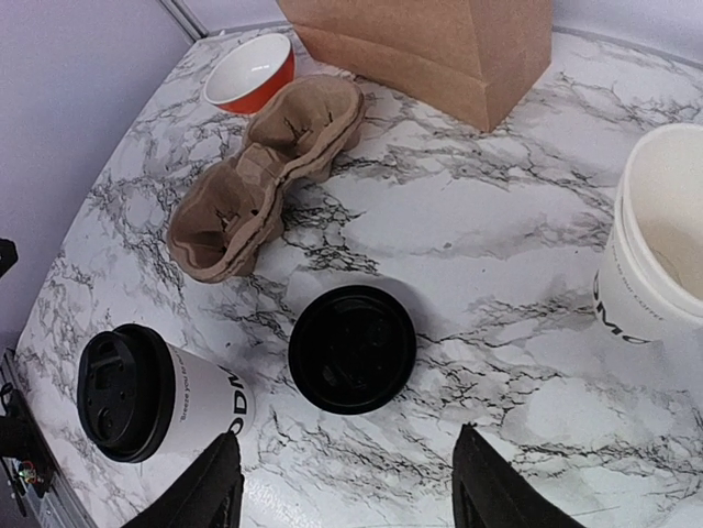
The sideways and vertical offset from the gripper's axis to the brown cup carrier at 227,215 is 10.9 centimetres to the left and 2.6 centimetres down.
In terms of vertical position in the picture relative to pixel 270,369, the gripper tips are further down.
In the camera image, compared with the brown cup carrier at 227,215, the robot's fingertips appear lower.
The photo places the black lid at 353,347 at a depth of 26.7 centimetres.
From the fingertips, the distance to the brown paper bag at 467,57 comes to 25.4 centimetres.
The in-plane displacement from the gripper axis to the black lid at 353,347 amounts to 0.7 centimetres to the right and 8.4 centimetres down.
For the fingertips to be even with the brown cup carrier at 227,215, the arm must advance 27.2 centimetres.
